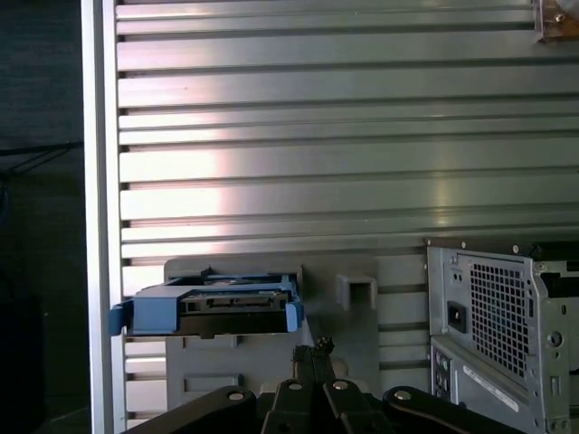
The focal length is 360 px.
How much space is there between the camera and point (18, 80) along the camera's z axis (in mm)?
1219

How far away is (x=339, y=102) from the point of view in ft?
1.25

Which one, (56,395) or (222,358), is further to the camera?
(56,395)

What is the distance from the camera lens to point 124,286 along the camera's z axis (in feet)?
1.22

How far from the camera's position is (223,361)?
0.36 m

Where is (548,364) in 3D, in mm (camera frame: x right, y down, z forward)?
(149, 83, 204)

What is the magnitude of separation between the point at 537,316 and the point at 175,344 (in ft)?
1.02

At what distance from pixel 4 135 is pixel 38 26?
0.39 meters

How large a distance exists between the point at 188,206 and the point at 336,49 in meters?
0.23

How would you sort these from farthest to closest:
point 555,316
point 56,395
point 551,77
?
point 56,395, point 551,77, point 555,316

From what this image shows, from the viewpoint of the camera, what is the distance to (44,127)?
1.22 meters

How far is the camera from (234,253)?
37.4 centimetres

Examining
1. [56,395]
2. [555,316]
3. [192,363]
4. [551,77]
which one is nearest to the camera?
[555,316]

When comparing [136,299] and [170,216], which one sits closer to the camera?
[136,299]

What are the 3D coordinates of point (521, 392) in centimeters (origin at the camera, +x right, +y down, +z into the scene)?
(15.3, 11.3, 23.3)

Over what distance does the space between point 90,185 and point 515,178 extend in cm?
45.2

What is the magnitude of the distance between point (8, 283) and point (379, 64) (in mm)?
1334

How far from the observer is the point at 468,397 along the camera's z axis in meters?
0.29

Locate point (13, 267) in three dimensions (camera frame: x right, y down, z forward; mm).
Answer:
(-923, 154, 1180)

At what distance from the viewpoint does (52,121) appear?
1.22 metres

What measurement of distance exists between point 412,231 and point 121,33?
376 millimetres

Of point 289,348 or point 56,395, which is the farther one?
point 56,395

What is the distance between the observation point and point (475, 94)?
0.38 metres
